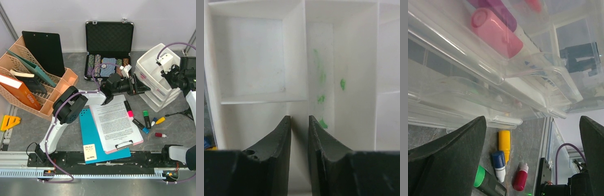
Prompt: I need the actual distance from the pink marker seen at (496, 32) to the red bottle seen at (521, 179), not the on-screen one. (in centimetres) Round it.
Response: roughly 32cm

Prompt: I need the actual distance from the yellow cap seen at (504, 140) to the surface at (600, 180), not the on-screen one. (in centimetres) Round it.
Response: roughly 23cm

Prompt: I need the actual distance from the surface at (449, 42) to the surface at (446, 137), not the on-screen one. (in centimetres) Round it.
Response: roughly 6cm

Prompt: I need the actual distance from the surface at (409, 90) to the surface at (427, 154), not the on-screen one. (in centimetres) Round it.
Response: roughly 7cm

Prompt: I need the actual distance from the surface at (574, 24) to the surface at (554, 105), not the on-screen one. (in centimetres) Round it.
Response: roughly 10cm

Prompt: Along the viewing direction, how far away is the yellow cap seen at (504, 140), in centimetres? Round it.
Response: roughly 32cm

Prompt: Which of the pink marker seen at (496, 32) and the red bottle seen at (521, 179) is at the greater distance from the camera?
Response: the red bottle

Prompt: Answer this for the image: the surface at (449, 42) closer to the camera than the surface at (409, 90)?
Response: yes

